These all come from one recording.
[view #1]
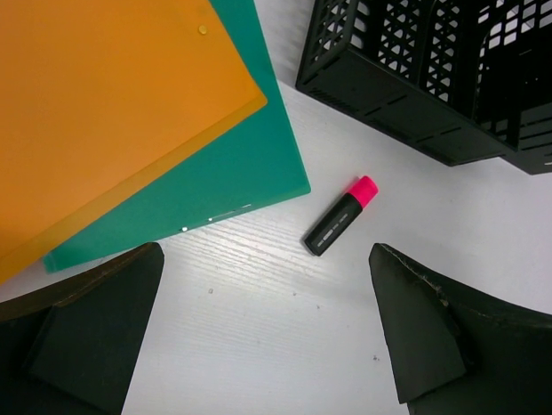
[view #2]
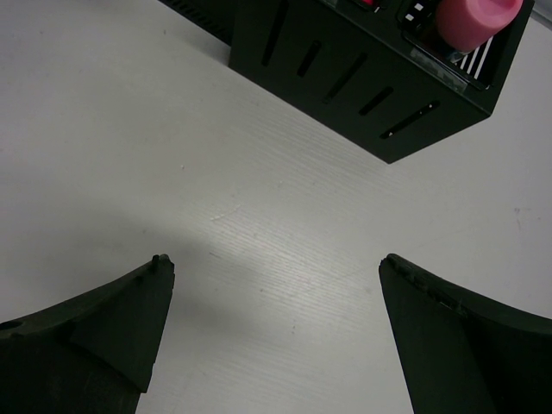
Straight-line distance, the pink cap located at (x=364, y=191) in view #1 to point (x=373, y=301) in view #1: 123 millimeters.
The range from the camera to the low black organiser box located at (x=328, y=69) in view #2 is 252 millimeters.
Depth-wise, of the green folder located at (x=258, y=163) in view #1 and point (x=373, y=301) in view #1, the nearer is the green folder located at (x=258, y=163) in view #1.
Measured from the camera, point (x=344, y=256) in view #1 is 373 millimeters away.
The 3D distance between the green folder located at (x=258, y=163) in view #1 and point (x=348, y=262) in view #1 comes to 145 millimeters.
